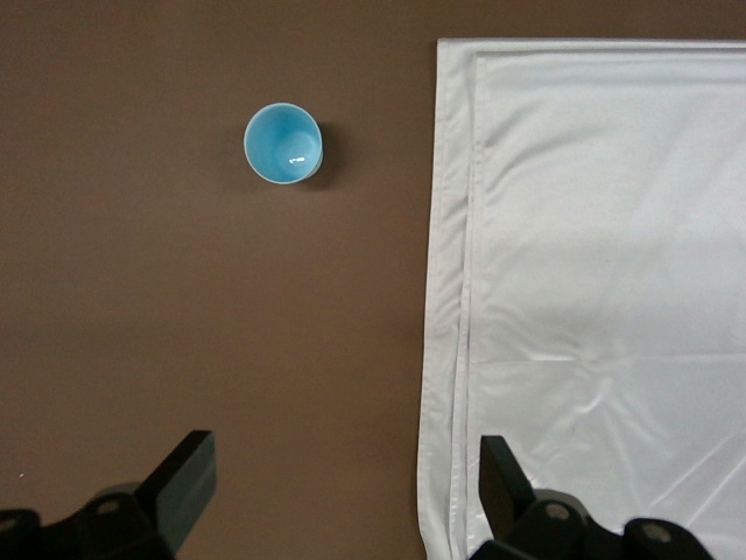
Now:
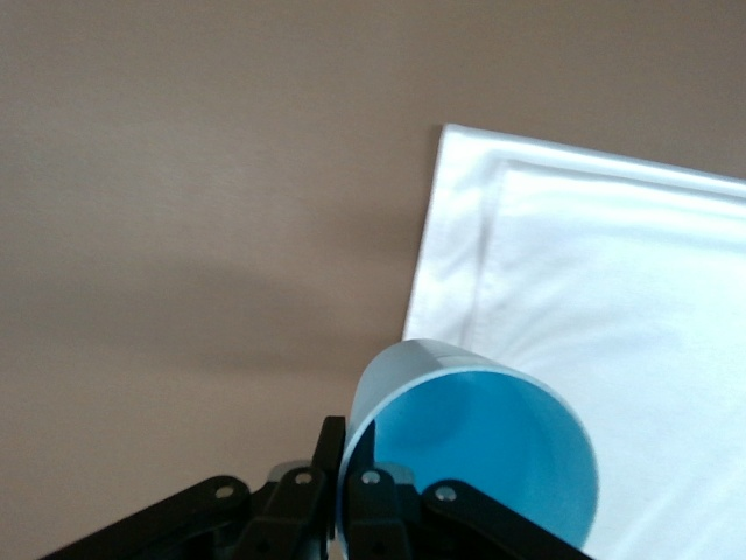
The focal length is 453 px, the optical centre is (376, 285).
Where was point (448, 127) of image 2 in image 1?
[439, 41]
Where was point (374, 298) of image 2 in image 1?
[412, 152]
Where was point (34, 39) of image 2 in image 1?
[208, 36]
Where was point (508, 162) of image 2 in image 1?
[478, 53]
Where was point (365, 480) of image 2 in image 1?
on the gripper
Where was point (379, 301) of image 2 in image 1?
[415, 153]
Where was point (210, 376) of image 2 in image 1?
[322, 214]
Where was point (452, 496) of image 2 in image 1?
on the gripper
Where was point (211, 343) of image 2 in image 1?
[320, 194]
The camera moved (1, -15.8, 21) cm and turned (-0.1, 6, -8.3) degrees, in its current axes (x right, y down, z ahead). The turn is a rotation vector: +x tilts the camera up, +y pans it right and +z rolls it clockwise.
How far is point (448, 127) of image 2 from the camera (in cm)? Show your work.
In image 1: (439, 41)
Lens distortion: small
Corrected for the turn = (439, 41) rotated by (0.1, -6, 8.3) degrees = (425, 51)
Parallax in y = 51 - 127 = -76 px
Pixels from centre = 51 - 285 = -234 px
Depth = (focal length * move down - pixels from centre * move ahead) / parallax = (453 * (-15.8) - (-234) * 21) / (-76) = (-7157.4 - (-4914)) / (-76) = -2243.4 / (-76) = 29.5 cm
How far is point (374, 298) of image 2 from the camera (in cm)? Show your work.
In image 1: (412, 152)
Lens distortion: small
Corrected for the turn = (412, 152) rotated by (0.1, -6, 8.3) degrees = (383, 155)
Parallax in y = 155 - 298 = -143 px
Pixels from centre = 155 - 285 = -130 px
Depth = (focal length * move down - pixels from centre * move ahead) / parallax = (453 * (-15.8) - (-130) * 21) / (-143) = (-7157.4 - (-2730)) / (-143) = -4427.4 / (-143) = 31.0 cm
